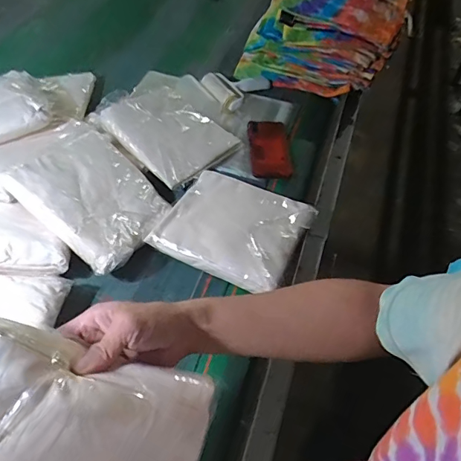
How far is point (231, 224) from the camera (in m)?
0.700
